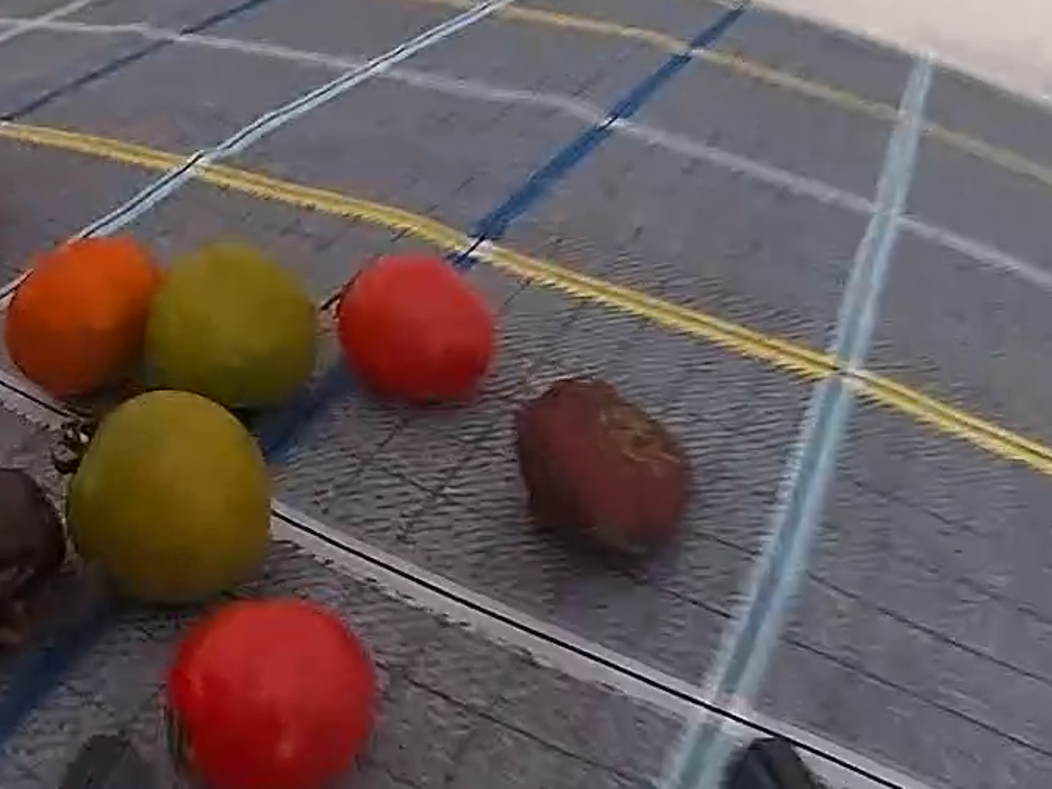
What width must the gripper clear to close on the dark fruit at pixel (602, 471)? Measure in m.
Around 0.036 metres across.
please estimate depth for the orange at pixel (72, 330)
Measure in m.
About 0.191 metres from the camera.
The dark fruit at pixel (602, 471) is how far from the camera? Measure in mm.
It's roughly 167 millimetres from the lens.
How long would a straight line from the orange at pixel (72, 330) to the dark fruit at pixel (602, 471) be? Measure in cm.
About 11.3 centimetres.
